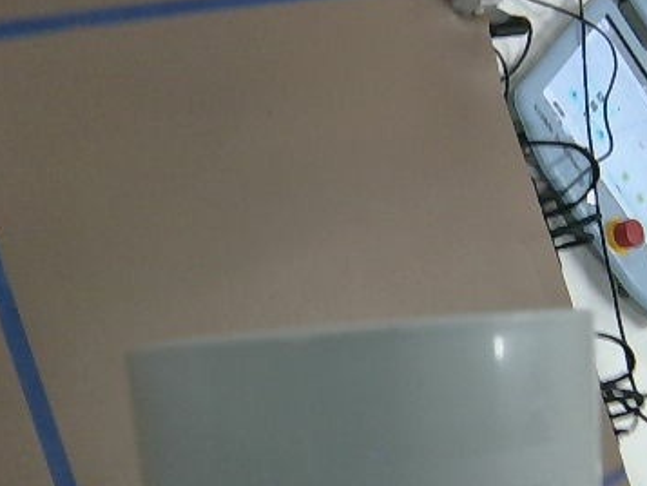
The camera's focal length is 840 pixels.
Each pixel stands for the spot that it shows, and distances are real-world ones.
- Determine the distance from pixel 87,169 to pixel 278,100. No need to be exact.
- The vector from pixel 87,169 to pixel 278,100 has a length of 134 millimetres.
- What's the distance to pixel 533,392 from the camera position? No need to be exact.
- The scene depth at pixel 533,392 is 111 millimetres.
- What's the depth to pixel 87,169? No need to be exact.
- Pixel 87,169 lies at roughly 439 millimetres from the camera.
